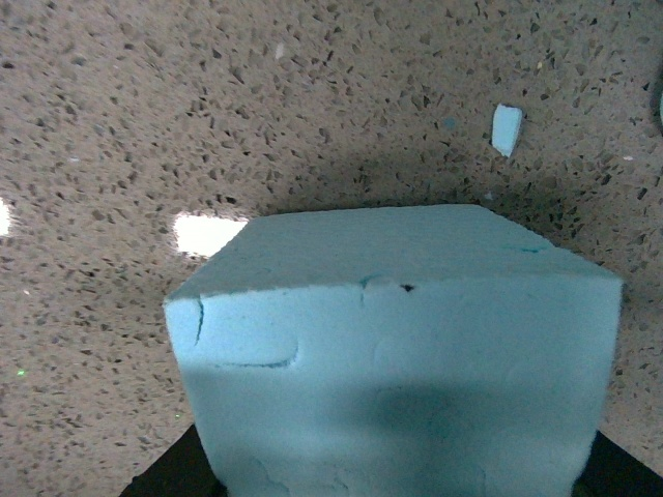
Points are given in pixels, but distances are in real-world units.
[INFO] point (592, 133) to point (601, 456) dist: 7.4 centimeters
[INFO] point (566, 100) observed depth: 9.7 centimeters
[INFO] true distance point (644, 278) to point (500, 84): 6.5 centimeters
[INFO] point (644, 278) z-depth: 10.9 centimeters
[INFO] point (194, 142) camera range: 10.3 centimeters
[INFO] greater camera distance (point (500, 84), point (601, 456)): point (500, 84)
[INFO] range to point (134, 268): 11.4 centimeters
